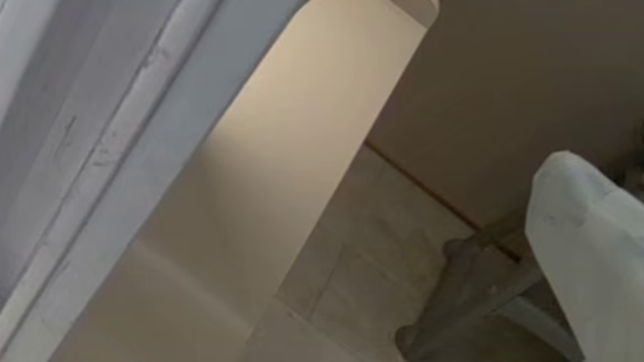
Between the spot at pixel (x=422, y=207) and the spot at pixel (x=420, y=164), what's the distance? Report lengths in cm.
15.8 cm

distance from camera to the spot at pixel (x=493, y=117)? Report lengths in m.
1.956 m

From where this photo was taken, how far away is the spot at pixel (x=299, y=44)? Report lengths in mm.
745 mm

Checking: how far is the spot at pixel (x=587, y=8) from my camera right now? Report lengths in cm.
179.7 cm

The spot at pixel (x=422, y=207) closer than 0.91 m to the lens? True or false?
false

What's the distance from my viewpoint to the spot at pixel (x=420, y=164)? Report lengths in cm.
206.5 cm

